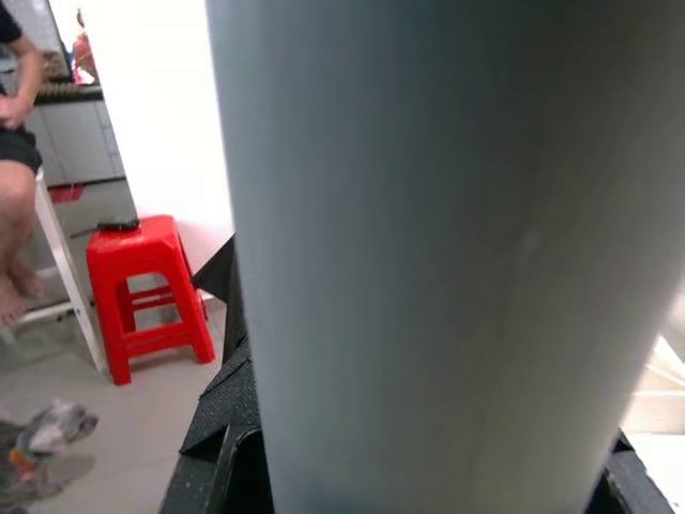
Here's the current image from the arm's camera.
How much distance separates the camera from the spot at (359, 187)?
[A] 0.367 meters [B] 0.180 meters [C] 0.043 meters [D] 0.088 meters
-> C
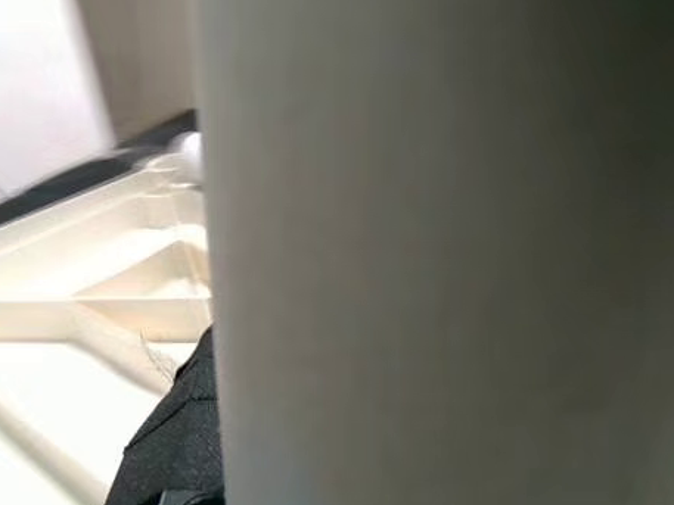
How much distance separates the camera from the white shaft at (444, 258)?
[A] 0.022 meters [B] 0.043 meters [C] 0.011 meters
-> B
